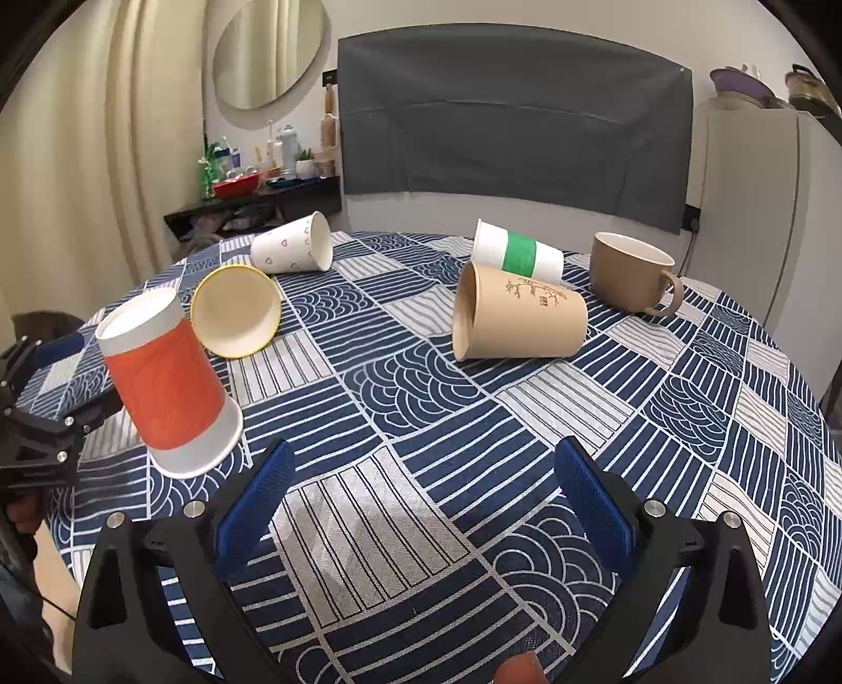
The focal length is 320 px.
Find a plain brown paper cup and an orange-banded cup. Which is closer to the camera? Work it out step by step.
Plain brown paper cup: at (504, 314), depth ≈ 19.2 cm
Orange-banded cup: at (182, 412), depth ≈ 13.0 cm
Comparison: 13.0 < 19.2
Answer: orange-banded cup
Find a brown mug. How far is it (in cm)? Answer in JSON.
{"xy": [630, 271], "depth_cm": 26.6}
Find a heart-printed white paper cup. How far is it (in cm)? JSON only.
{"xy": [299, 245], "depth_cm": 33.7}
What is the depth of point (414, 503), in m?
0.142
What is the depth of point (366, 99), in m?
0.807
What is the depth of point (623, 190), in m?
0.751
